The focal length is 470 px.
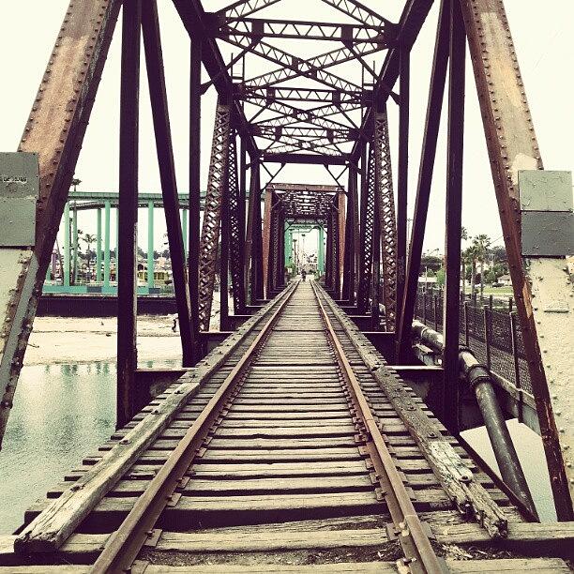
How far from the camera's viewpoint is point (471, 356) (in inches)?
274

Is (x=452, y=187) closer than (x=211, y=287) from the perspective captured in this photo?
Yes

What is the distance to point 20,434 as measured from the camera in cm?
1350

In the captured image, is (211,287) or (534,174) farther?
(211,287)

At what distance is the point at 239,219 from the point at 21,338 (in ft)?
37.5

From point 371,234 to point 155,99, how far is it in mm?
10288

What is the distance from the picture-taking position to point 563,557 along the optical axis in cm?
240

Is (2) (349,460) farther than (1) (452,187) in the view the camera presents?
No

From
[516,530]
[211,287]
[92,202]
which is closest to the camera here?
[516,530]

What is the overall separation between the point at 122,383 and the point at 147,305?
120 feet

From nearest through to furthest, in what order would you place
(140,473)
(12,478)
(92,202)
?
(140,473) → (12,478) → (92,202)

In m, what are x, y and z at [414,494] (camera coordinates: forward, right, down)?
(3.01, 0.82, 1.33)

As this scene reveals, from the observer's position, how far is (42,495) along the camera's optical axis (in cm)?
1020

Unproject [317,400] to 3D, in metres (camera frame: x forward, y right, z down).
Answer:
(5.57, 0.36, 1.34)

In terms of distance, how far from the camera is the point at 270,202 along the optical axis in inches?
1144

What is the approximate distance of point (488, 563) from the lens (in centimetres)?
228

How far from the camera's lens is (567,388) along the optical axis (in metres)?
2.90

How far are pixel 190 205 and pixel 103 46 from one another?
466 centimetres

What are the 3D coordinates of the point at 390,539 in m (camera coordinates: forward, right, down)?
(2.54, 0.56, 1.37)

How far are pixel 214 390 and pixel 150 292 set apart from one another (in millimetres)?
48096

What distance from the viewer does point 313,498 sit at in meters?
3.05

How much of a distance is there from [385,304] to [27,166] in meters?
7.92

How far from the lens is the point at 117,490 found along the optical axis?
122 inches
